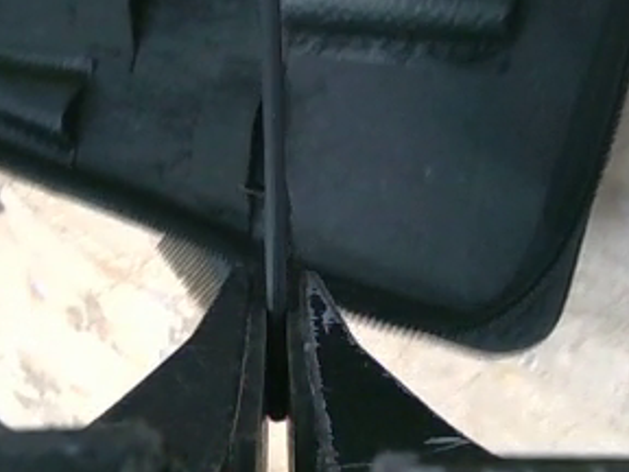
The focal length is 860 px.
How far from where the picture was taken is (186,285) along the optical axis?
0.30m

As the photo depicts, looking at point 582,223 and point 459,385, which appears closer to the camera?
point 582,223

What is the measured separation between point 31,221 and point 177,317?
0.08m

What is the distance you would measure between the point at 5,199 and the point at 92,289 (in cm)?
5.6

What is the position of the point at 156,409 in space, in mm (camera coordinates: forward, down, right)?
(85, 17, -16)

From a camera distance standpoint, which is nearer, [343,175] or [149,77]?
[343,175]

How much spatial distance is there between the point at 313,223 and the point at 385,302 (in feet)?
0.09

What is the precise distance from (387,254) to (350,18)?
0.06m

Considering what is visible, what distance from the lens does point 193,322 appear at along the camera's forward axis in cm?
30.9

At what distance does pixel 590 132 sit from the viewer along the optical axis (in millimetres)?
172

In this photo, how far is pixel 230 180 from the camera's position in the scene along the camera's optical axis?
8.74 inches

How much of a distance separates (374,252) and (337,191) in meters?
0.02

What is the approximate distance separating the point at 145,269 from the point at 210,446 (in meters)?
0.24

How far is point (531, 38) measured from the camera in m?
0.18

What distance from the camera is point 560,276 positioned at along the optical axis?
17.6cm

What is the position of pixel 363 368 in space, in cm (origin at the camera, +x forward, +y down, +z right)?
(9.8, 1.5, 0.5)

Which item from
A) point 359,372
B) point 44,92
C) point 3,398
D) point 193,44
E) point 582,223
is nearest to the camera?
point 359,372

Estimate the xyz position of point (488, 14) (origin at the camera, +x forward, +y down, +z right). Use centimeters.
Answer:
(18.0, -4.7, 3.7)

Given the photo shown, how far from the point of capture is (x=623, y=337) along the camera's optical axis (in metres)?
0.21

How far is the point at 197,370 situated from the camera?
9.7 centimetres

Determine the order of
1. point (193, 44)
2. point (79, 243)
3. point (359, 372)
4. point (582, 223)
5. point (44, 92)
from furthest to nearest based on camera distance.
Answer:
1. point (79, 243)
2. point (44, 92)
3. point (193, 44)
4. point (582, 223)
5. point (359, 372)

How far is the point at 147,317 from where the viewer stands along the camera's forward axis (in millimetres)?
325

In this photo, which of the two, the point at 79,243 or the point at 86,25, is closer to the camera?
the point at 86,25
